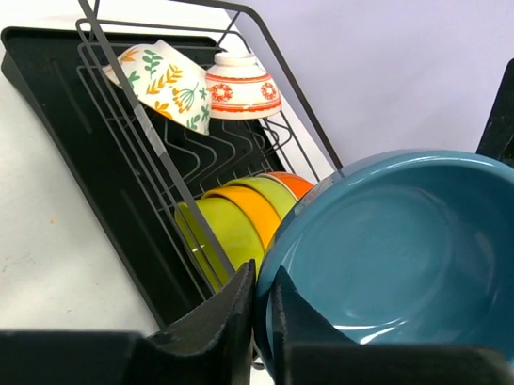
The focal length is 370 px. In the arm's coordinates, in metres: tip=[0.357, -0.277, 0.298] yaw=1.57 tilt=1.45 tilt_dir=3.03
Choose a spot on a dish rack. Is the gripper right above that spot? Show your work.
Dish rack: at (160, 146)
Going straight down, the gripper lands at: (67, 362)
Error right in the image ~ -0.011 m (measured in the arm's xy plane; from this camera angle, the point appears right of the landing spot)
Error up in the image ~ 0.149 m
Image right, in the arm's axes = (cos(yaw), sin(yaw)) = (cos(1.57), sin(1.57)) = (0.001, 1.000)
Image up, in the arm's axes = (-sin(yaw), cos(yaw)) = (-1.000, 0.001)
Move = error right * image right + error up * image up = -0.011 * (0.001, 1.000) + 0.149 * (-1.000, 0.001) = (-0.149, -0.011) m
New position = tip + move = (0.357, -0.277) + (-0.149, -0.011) = (0.208, -0.288) m
Distance to move = sqrt((-0.149)**2 + (-0.011)**2) = 0.149 m
Lined up (within 0.02 m)? 0.149 >= 0.02, so no
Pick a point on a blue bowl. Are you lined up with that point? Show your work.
Blue bowl: at (415, 247)
Going straight down, the gripper lands at: (67, 362)
Error right in the image ~ 0.053 m
Error up in the image ~ 0.015 m
Image right, in the arm's axes = (cos(yaw), sin(yaw)) = (cos(1.57), sin(1.57)) = (0.001, 1.000)
Image up, in the arm's axes = (-sin(yaw), cos(yaw)) = (-1.000, 0.001)
Move = error right * image right + error up * image up = 0.053 * (0.001, 1.000) + 0.015 * (-1.000, 0.001) = (-0.015, 0.053) m
New position = tip + move = (0.357, -0.277) + (-0.015, 0.053) = (0.342, -0.224) m
Distance to move = sqrt((-0.015)**2 + 0.053**2) = 0.055 m
Lined up (within 0.02 m)? 0.055 >= 0.02, so no
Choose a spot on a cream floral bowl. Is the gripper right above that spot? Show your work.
Cream floral bowl: at (166, 80)
Going straight down, the gripper lands at: (67, 362)
Error right in the image ~ -0.020 m (measured in the arm's xy plane; from this camera angle, the point appears right of the landing spot)
Error up in the image ~ 0.223 m
Image right, in the arm's axes = (cos(yaw), sin(yaw)) = (cos(1.57), sin(1.57)) = (0.001, 1.000)
Image up, in the arm's axes = (-sin(yaw), cos(yaw)) = (-1.000, 0.001)
Move = error right * image right + error up * image up = -0.020 * (0.001, 1.000) + 0.223 * (-1.000, 0.001) = (-0.223, -0.020) m
New position = tip + move = (0.357, -0.277) + (-0.223, -0.020) = (0.134, -0.297) m
Distance to move = sqrt((-0.223)**2 + (-0.020)**2) = 0.224 m
Lined up (within 0.02 m)? 0.224 >= 0.02, so no
